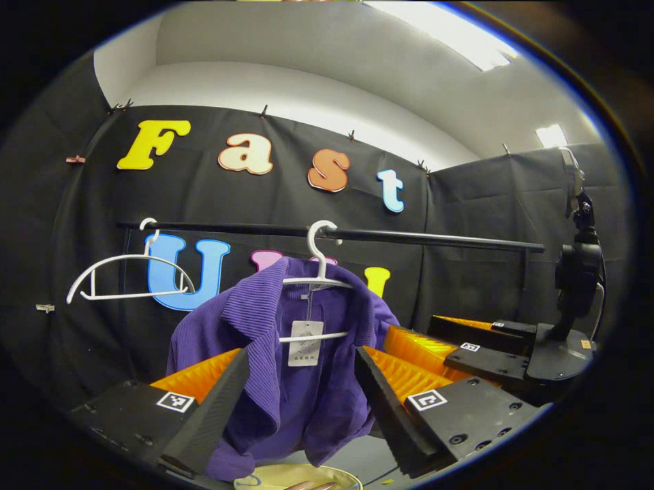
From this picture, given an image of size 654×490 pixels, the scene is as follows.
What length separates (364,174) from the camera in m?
1.05

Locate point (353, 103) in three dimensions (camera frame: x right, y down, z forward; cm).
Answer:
(28.5, -143.9, 155.7)

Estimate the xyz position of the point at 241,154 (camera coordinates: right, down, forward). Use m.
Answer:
(-0.353, -0.448, 0.807)

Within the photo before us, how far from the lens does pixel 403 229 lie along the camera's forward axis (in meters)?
1.09

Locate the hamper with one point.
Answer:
[334, 476]

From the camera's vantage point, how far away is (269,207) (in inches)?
32.35

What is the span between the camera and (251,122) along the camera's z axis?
33.77 inches

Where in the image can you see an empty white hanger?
(131, 280)

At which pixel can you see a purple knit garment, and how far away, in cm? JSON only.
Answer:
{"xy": [273, 381], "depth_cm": 21.4}

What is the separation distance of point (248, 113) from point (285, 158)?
1.212ft

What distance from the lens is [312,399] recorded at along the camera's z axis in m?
0.33

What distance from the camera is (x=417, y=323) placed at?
3.530 ft

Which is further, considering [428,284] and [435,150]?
[435,150]

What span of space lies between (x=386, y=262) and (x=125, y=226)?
3.443 feet

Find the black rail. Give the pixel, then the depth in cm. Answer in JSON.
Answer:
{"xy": [431, 237], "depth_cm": 27.9}

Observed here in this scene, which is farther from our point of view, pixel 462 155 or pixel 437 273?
pixel 462 155

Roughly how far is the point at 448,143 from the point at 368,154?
5.248 ft

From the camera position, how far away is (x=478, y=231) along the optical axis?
0.85 metres

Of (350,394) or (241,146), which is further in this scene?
(241,146)

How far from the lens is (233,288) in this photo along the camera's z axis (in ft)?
0.79

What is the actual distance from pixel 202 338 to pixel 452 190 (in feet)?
4.25

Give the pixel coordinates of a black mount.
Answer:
(576,271)
